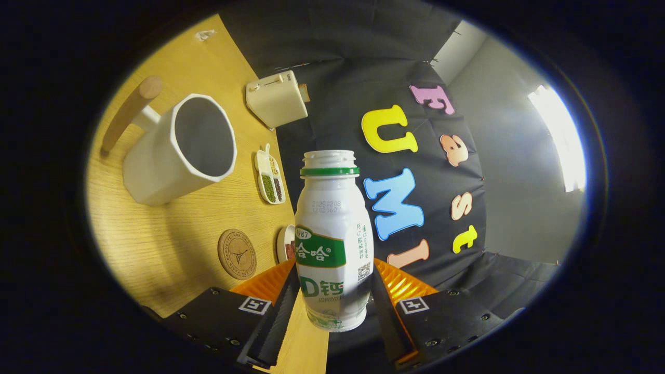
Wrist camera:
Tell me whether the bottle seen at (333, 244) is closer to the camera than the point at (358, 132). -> Yes
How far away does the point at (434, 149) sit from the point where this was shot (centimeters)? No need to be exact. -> 96 cm
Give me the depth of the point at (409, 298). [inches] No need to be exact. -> 3 in
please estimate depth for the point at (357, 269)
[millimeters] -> 99 mm
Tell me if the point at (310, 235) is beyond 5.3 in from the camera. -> No
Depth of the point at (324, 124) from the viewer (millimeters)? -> 926 mm
